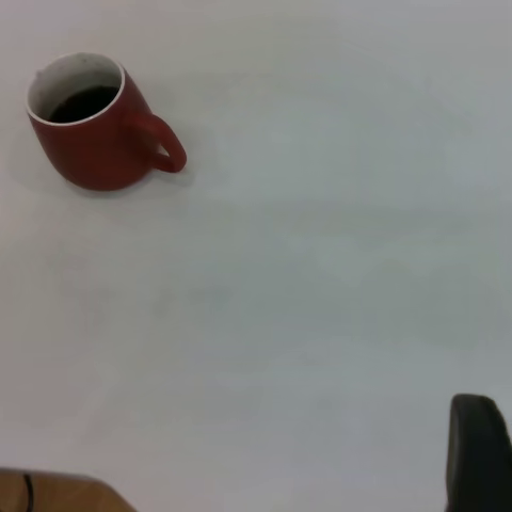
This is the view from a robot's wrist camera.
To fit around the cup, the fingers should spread 98 mm.
